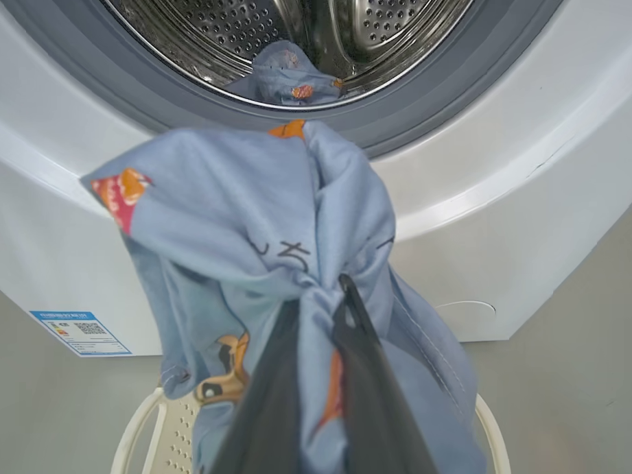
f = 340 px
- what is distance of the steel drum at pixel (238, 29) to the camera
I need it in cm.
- It's 43 cm away.
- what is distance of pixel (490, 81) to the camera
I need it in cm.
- It's 19 cm away.
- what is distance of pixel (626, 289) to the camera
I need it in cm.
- It's 51 cm away.
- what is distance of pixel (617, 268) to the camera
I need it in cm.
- It's 54 cm away.
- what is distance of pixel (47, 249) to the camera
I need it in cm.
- It's 26 cm away.
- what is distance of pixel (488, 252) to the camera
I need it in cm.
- It's 29 cm away.
